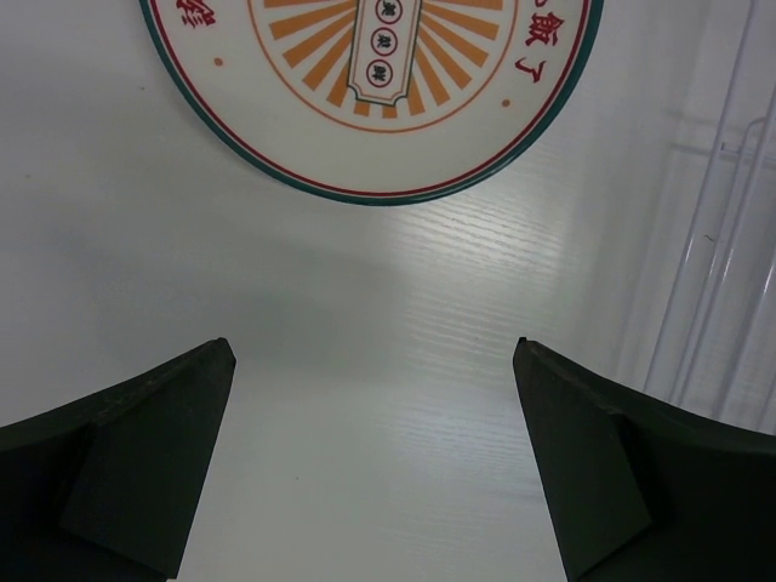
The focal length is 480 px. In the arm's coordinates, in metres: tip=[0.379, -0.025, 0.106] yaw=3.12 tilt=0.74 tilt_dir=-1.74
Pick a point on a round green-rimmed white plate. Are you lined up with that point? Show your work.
Round green-rimmed white plate: pixel (361, 102)
Spot straight below the gripper: (354, 301)
Offset right in the picture ≈ 0.005 m
Offset up in the picture ≈ 0.096 m
Picture right, in the arm's axes = (cos(yaw), sin(yaw)) = (cos(3.12), sin(3.12)) = (-1.000, 0.022)
Picture up, in the arm's axes = (-sin(yaw), cos(yaw)) = (-0.022, -1.000)
Move = offset right × picture right + offset up × picture up = 0.005 × (-1.000, 0.022) + 0.096 × (-0.022, -1.000) = (-0.007, -0.096) m
Target = tip + move = (0.379, -0.025) + (-0.007, -0.096) = (0.372, -0.121) m
Length of the move = √((-0.007)² + (-0.096)²) = 0.096 m
Lined up (within 0.02 m)? 0.096 ≥ 0.02, so no
